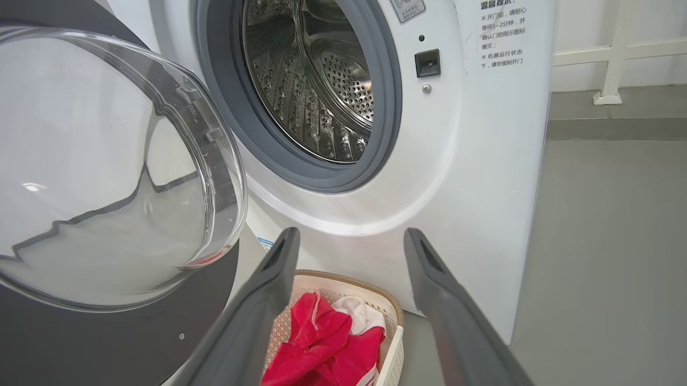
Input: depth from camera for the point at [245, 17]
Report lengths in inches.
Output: About 16.5 inches from the camera.
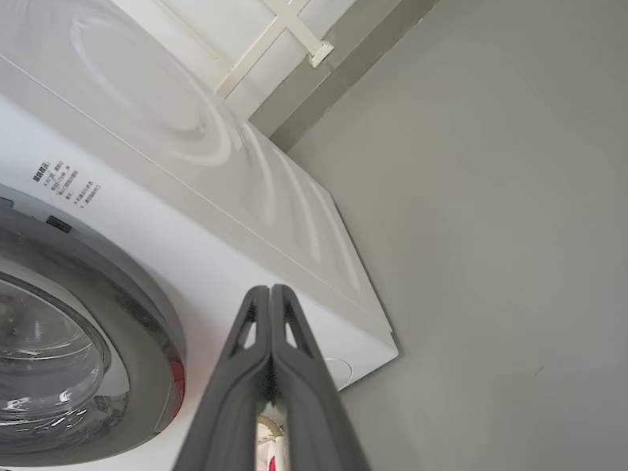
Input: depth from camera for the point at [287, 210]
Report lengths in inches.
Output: About 22.4 inches from the camera.
